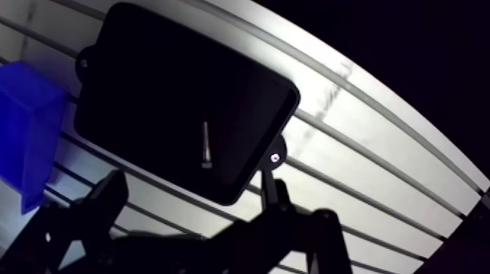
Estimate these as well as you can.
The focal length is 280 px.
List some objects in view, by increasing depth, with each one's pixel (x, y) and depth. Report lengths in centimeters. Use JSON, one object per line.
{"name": "blue plastic bin", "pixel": [32, 106], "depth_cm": 20.4}
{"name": "black tray", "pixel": [168, 99], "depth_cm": 26.3}

